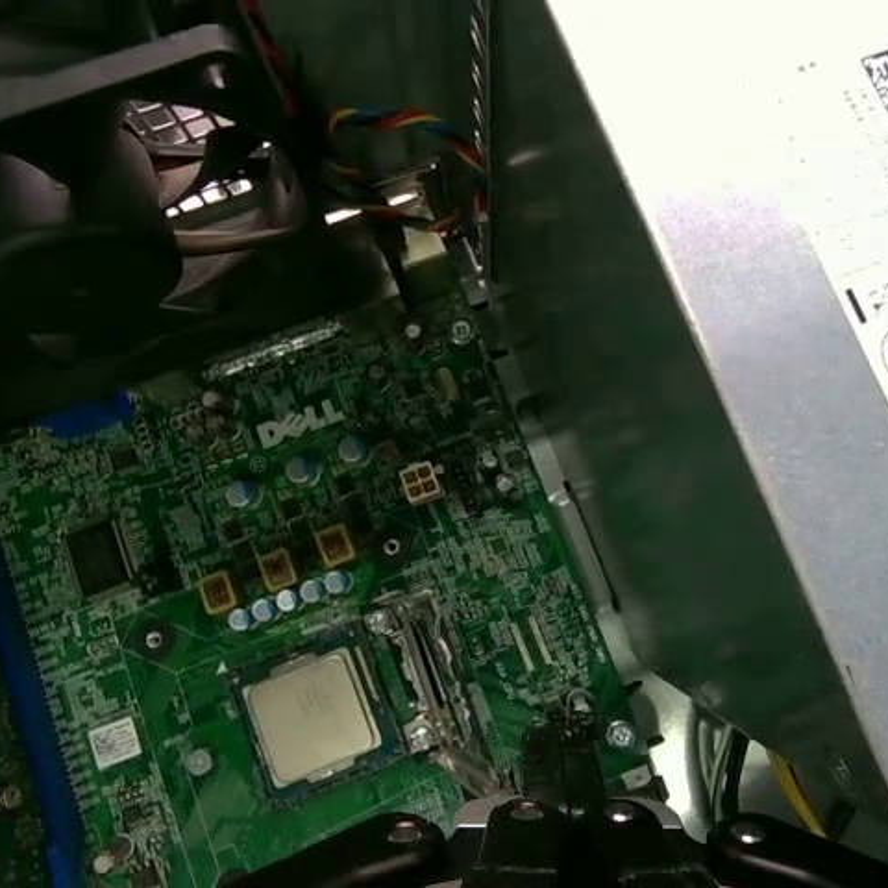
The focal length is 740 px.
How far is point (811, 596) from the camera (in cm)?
8.5
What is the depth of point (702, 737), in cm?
22.4
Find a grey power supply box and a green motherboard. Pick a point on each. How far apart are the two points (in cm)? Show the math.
Grey power supply box: at (800, 241), depth: about 9.1 cm
Green motherboard: at (306, 615), depth: about 21.8 cm
Difference in the image plane: about 12.2 cm
Depth difference = 21.8 - 9.1 = 12.7 cm
Total distance = sqrt(difference in the image plane^2 + depth difference^2) = sqrt(12.2^2 + 12.7^2) = 17.6 cm
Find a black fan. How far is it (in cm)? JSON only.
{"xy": [63, 287], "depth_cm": 12.9}
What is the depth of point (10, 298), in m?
0.13
